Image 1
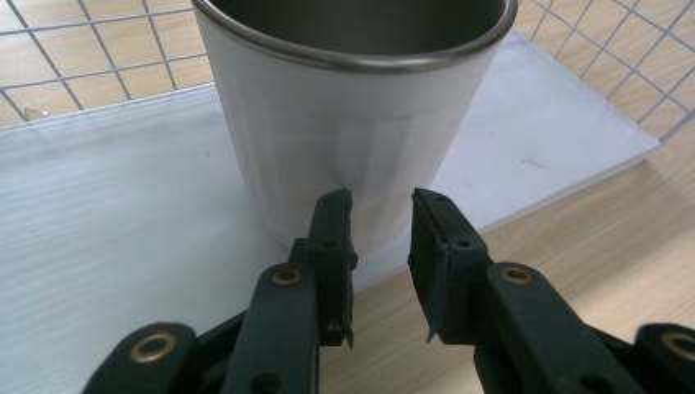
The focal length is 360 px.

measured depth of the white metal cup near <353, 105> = 73 millimetres
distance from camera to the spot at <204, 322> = 137 millimetres
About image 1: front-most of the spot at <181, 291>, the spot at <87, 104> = the spot at <181, 291>
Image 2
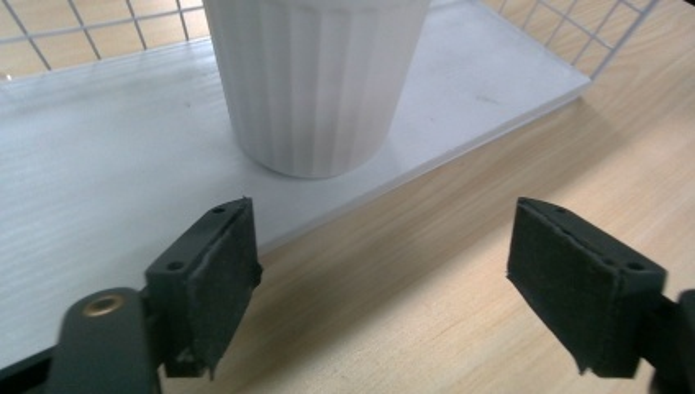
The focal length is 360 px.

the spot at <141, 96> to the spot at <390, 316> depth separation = 34 millimetres
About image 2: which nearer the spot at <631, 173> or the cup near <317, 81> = the cup near <317, 81>
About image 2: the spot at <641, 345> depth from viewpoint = 66 millimetres
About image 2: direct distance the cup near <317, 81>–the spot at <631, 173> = 227 millimetres
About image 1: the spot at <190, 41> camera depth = 259 millimetres
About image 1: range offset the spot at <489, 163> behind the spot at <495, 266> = 126 millimetres
